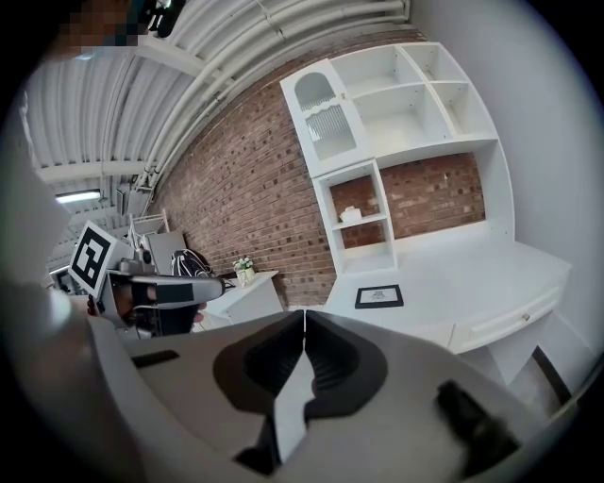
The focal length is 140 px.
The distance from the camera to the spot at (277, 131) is 0.958 m.
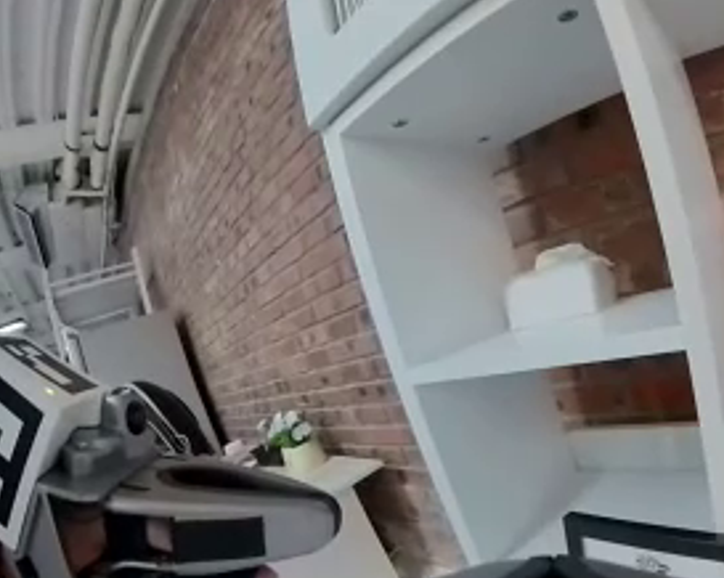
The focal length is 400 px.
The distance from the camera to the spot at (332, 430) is 1.244 m.
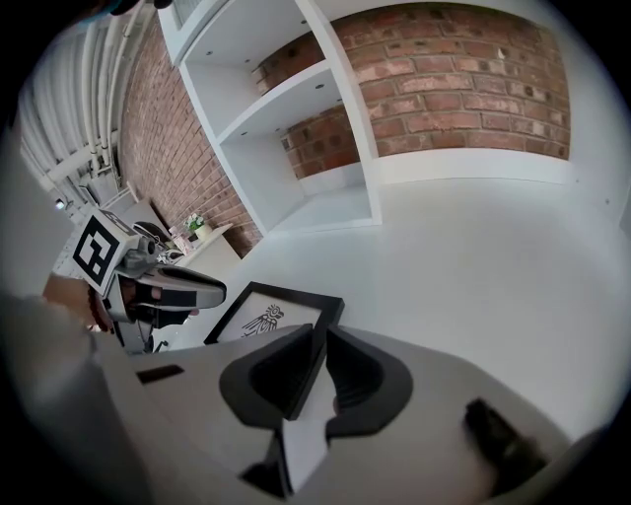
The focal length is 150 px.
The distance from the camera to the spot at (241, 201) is 0.758 m.
